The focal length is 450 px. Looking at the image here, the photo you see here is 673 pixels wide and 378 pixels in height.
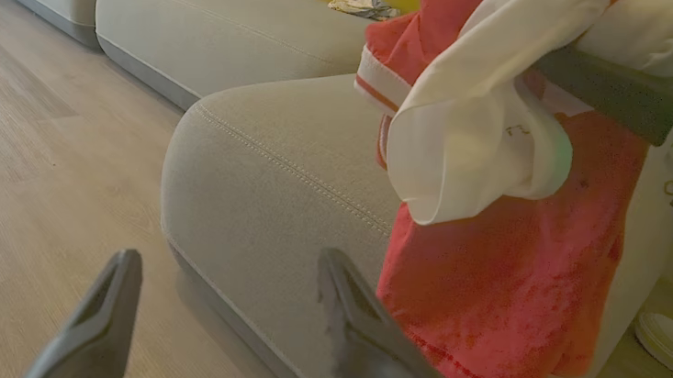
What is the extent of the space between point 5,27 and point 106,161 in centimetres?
119.1

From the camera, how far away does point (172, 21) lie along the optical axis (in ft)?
3.973

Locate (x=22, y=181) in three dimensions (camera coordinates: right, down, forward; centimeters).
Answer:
(-66.2, -2.0, 84.5)

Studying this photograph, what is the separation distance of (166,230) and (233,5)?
0.720m

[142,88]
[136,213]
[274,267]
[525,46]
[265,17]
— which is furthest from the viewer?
[142,88]

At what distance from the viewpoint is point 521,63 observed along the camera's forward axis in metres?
0.202

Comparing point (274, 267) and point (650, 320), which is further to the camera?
point (650, 320)

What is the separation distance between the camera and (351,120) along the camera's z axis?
0.589 m

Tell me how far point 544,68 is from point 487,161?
0.053 meters

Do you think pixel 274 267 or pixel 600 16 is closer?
pixel 600 16

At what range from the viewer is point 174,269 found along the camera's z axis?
2.534 ft

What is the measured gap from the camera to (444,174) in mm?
206

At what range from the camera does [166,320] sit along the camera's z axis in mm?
673

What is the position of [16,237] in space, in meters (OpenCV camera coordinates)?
(-0.570, 0.085, 0.707)

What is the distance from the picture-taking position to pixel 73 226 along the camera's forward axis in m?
0.779

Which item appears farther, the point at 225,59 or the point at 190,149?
the point at 225,59

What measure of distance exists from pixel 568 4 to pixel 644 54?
1.66 inches

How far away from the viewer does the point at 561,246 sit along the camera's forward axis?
26.8 centimetres

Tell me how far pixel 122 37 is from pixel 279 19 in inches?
24.94

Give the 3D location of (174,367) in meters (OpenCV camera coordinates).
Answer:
(-0.231, 0.259, 0.608)

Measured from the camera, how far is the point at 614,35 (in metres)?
0.213

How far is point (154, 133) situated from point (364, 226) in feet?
2.976

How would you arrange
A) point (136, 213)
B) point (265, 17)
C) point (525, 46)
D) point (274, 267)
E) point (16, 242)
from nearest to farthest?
point (525, 46)
point (274, 267)
point (16, 242)
point (136, 213)
point (265, 17)
